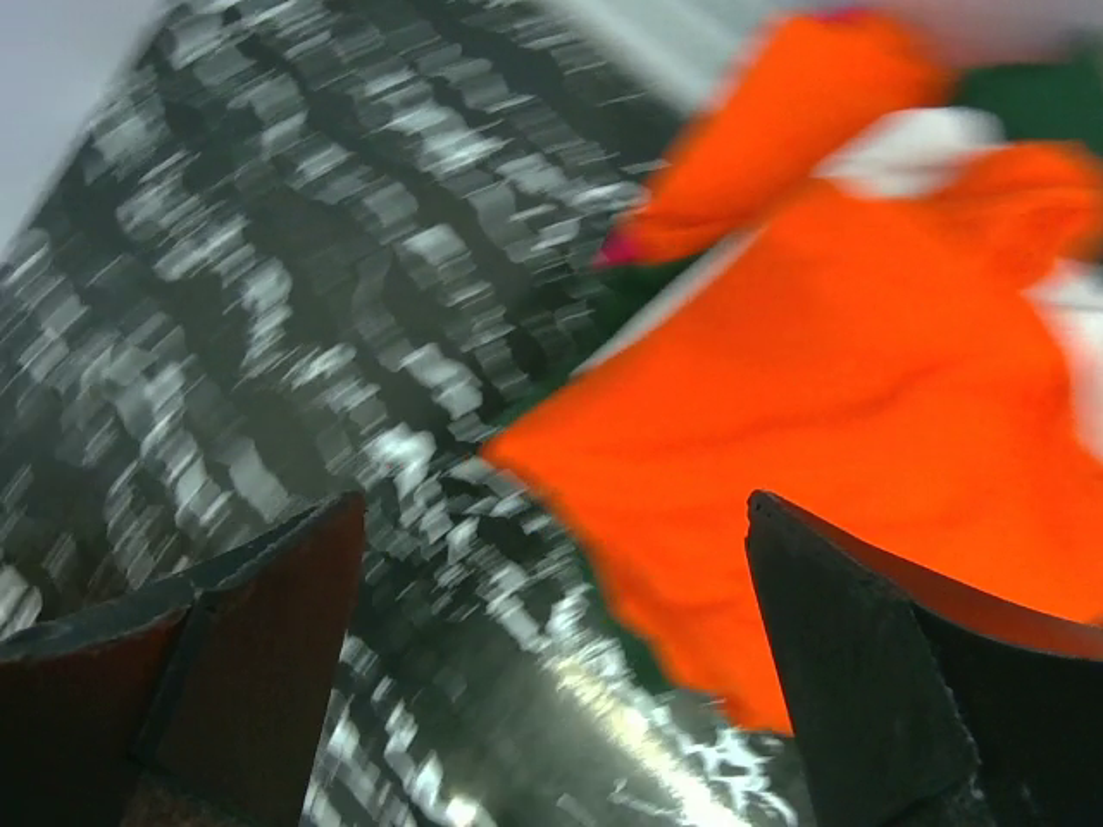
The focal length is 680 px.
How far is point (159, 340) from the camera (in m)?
0.475
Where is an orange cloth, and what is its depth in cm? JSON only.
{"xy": [824, 78], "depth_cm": 30.6}
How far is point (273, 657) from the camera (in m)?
0.103
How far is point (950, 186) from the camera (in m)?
0.238
